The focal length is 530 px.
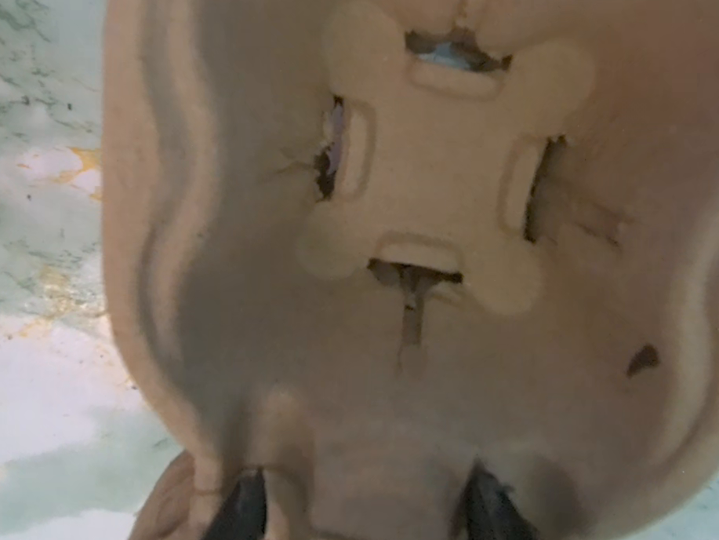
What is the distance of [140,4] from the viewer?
0.227 ft

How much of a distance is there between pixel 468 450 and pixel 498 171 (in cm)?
5.8

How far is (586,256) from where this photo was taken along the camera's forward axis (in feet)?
0.369

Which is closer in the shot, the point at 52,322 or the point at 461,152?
the point at 461,152

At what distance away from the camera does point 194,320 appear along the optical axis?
0.092 metres

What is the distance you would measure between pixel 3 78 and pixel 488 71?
5.12 inches

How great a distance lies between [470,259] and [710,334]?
1.98 inches

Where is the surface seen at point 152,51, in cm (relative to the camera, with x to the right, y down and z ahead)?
(-3.0, -2.9, 7.2)

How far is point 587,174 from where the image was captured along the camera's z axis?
0.115 meters

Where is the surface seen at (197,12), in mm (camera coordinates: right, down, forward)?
(-24, -36, 74)

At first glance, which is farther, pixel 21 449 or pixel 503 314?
pixel 21 449

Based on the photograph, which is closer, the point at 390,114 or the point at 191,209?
the point at 191,209

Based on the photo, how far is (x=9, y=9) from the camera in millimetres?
134

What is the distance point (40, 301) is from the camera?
0.157 m

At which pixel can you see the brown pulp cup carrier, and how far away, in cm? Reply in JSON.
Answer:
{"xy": [465, 154], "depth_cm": 12.1}

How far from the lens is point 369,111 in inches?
4.60

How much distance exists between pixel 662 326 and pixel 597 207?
29 mm

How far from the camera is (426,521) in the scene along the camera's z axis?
9.5cm
